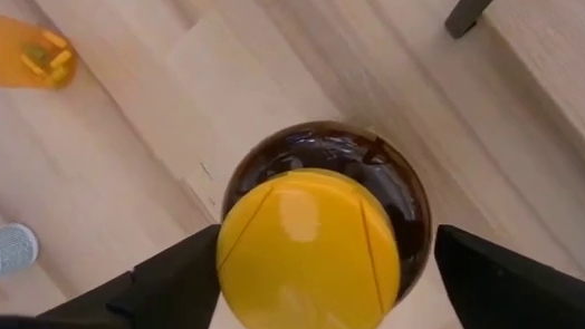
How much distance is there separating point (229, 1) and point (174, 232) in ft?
0.507

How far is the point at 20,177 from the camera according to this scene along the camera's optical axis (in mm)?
274

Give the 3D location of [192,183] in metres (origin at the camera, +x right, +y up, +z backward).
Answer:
(-0.066, -0.013, -0.243)

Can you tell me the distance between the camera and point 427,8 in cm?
19.9

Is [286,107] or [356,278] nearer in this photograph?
[356,278]

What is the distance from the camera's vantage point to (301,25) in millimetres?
215

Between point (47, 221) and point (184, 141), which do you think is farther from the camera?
point (47, 221)

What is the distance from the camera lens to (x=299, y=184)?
0.270 ft

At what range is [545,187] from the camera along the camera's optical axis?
0.644 feet

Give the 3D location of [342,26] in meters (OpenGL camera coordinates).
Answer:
(0.029, 0.080, -0.210)

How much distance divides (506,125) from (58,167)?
29.7 centimetres

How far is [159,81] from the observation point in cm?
24.0

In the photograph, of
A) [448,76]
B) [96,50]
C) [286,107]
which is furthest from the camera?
[96,50]

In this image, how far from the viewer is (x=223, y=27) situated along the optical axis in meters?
0.226

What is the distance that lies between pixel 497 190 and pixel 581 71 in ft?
0.249

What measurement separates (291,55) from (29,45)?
156 mm

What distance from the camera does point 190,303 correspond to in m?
0.080

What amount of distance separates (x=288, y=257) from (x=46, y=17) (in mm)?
266

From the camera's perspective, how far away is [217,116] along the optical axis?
0.233 m

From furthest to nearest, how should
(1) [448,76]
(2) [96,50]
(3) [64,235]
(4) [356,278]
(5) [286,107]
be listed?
(3) [64,235] → (2) [96,50] → (5) [286,107] → (1) [448,76] → (4) [356,278]

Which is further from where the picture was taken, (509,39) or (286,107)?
(286,107)

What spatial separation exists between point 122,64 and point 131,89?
0.018 metres

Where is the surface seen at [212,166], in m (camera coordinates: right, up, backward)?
(-0.052, -0.002, -0.238)
